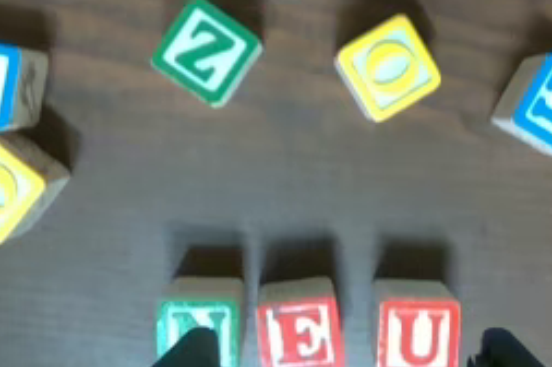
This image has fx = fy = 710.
width of the yellow-faced cube seen at 387,66 in scene (cm): 3.0
